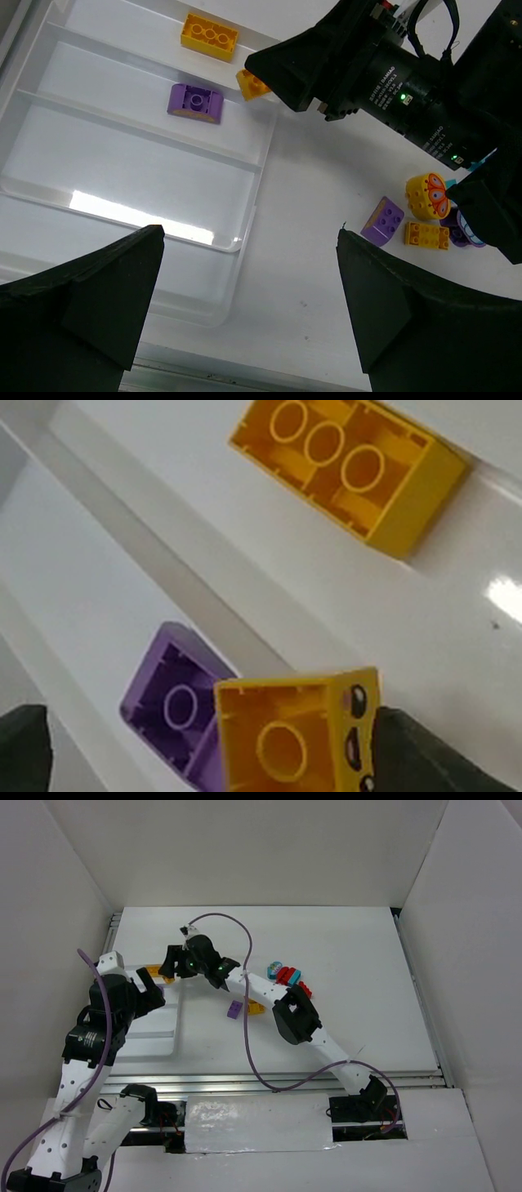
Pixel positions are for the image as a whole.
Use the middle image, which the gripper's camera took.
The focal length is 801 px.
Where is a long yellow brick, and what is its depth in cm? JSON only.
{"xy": [346, 453], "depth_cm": 21.6}
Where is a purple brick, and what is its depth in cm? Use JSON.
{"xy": [173, 707], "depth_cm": 24.0}
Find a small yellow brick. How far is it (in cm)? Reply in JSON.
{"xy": [293, 748], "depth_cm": 16.8}
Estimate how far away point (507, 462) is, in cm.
20.9
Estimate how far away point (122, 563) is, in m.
0.298
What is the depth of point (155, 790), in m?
0.266
